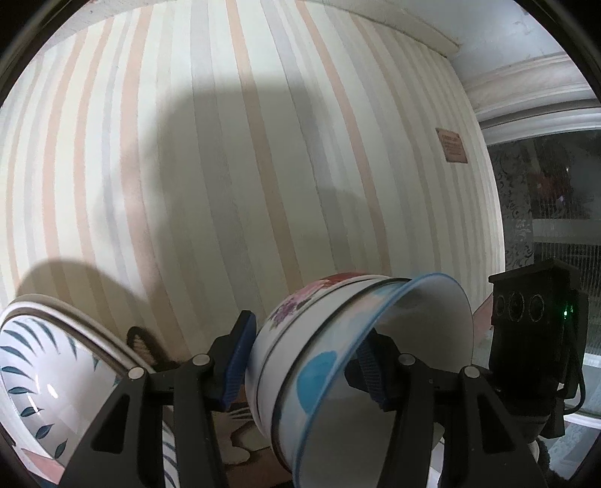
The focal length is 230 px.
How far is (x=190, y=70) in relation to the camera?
0.121m

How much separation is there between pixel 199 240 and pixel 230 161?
0.187ft

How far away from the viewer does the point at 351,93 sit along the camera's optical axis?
176mm

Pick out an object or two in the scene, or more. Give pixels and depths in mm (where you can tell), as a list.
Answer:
- window [556,210]
- inner bowl [413,330]
- patterned mat [240,443]: 152 mm

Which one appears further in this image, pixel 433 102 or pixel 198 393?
pixel 433 102

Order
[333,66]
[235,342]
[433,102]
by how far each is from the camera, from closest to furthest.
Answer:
[235,342], [333,66], [433,102]

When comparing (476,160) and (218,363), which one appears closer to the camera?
(218,363)

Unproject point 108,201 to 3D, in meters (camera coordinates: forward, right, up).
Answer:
(0.110, -0.129, 0.035)

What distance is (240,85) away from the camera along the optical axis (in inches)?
5.46

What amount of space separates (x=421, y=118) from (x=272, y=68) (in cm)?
18.3

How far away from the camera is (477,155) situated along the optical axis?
277mm

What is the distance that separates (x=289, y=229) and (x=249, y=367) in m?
0.099

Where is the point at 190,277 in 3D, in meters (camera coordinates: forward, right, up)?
(0.137, -0.072, -0.015)

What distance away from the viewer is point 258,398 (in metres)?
0.074

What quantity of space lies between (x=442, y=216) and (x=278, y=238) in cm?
19.7

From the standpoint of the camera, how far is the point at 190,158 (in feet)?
0.432

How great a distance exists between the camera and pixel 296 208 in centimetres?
16.3

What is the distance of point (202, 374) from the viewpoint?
6.8 centimetres
